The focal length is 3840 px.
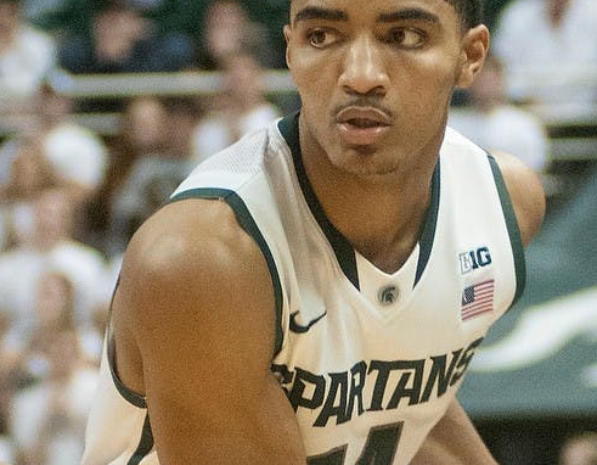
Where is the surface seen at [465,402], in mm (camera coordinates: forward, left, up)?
(16759, -726, -739)

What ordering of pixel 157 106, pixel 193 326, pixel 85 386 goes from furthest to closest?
pixel 157 106, pixel 85 386, pixel 193 326

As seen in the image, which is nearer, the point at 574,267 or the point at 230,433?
the point at 230,433

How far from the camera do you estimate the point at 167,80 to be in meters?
20.7

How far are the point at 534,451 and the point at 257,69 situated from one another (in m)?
2.96

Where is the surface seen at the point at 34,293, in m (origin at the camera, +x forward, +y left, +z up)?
(17.55, 1.21, -0.28)

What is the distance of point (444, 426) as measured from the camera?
8.09m

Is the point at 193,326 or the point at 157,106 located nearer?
the point at 193,326

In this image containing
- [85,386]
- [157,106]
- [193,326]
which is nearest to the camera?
[193,326]

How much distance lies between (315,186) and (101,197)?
1224 cm

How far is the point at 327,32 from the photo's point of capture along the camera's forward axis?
6.74 metres

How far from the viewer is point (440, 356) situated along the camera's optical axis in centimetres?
727

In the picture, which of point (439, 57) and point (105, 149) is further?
point (105, 149)

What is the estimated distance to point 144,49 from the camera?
2109cm

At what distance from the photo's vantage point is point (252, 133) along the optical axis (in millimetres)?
7331

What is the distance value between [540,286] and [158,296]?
462 inches

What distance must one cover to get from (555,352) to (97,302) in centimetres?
207

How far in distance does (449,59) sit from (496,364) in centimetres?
1045

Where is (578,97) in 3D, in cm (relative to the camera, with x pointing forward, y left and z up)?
(1975, -143, 69)

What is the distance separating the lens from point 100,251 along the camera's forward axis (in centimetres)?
1866

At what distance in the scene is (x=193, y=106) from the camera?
19530 millimetres

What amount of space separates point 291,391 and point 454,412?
4.45ft

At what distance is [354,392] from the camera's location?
7.00 metres
